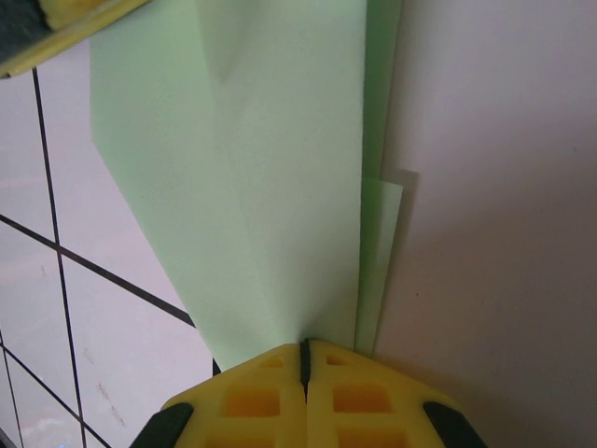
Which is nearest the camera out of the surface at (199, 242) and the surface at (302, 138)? the surface at (302, 138)
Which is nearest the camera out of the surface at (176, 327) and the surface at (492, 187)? the surface at (492, 187)
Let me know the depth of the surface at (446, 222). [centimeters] roughly 6.9 cm
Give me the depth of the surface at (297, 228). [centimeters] roughly 8.5 cm
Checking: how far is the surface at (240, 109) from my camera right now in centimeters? roughly 8.5 cm
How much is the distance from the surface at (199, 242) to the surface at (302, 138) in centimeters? roughly 4.7 cm
